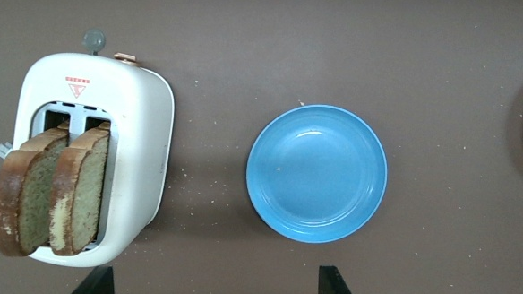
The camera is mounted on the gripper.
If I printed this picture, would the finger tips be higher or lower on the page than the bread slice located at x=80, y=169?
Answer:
The finger tips are lower in the picture.
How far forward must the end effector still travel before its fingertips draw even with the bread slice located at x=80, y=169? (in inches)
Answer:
Roughly 4.7in ahead of the tips.
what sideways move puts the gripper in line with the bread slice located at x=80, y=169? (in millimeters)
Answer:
About 120mm to the left, I think.
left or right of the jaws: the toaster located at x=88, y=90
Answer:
Easy: left.
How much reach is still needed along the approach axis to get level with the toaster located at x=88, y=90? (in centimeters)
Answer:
Still 18.4cm.
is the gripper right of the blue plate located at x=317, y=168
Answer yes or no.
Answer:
no
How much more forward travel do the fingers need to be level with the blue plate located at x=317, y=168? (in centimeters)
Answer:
34.1cm along the approach axis.
